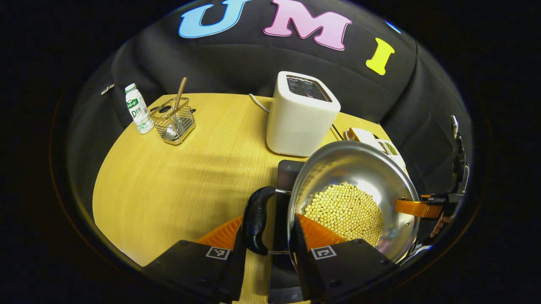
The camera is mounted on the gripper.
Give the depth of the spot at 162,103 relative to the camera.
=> 0.422 m
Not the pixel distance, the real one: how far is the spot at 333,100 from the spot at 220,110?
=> 0.354 m
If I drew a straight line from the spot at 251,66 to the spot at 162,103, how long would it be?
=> 0.440 m
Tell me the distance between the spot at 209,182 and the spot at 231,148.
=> 0.108 m
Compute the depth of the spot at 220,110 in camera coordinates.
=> 0.414 m
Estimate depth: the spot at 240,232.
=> 0.098 m
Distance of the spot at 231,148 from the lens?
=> 0.315 m
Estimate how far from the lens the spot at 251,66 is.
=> 0.464 m
